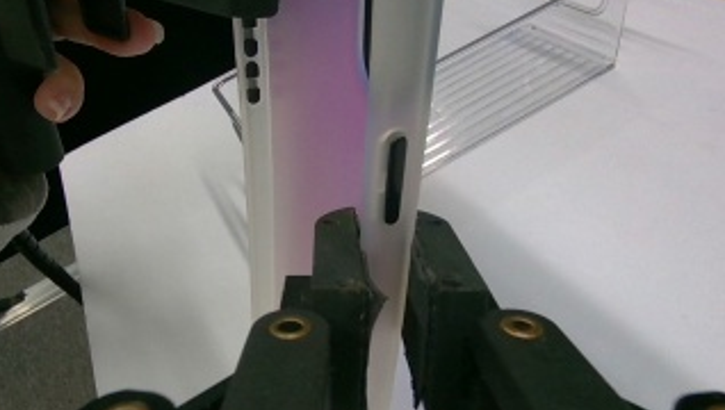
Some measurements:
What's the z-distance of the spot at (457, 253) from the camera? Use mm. Around 87 mm.
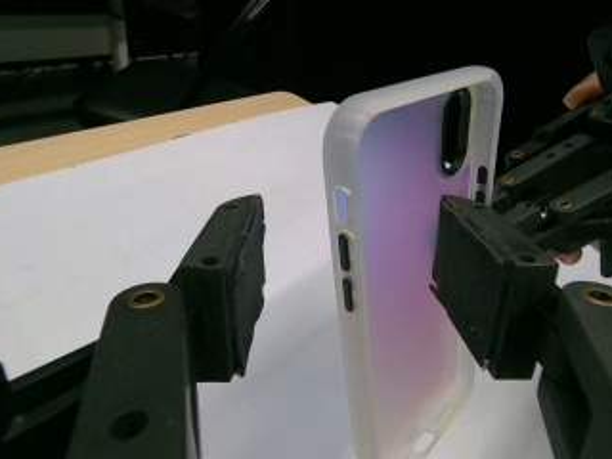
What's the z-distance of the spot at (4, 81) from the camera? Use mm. Around 1841 mm.
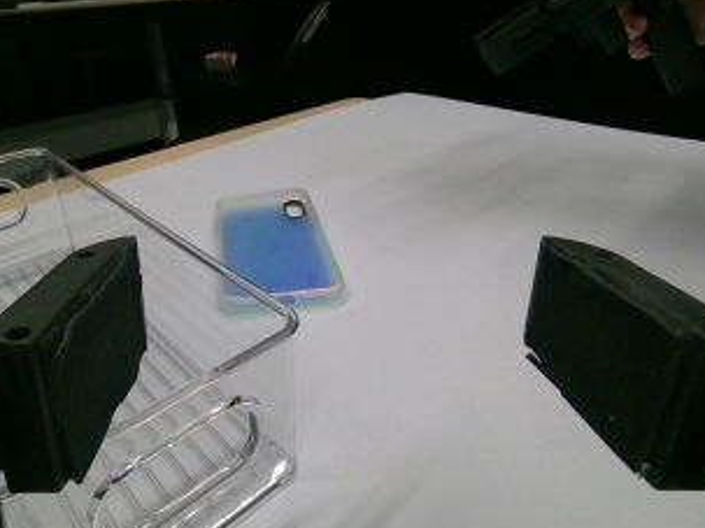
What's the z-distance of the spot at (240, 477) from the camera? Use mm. Around 178 mm.
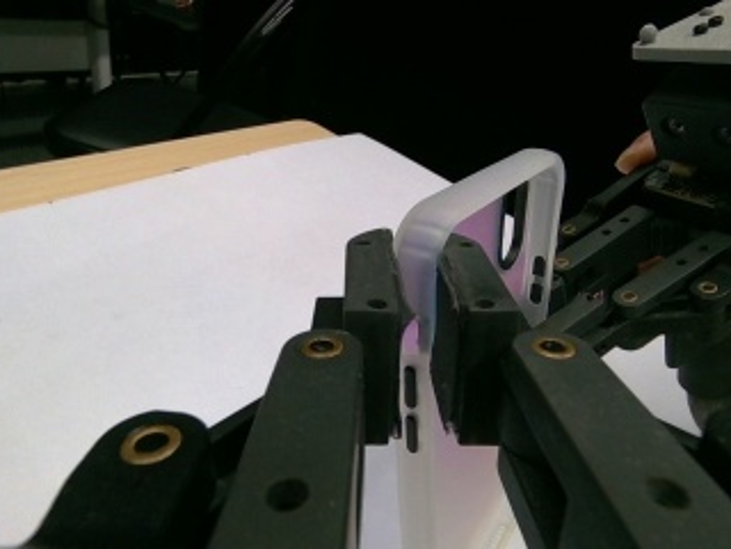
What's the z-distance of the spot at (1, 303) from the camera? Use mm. Around 312 mm.
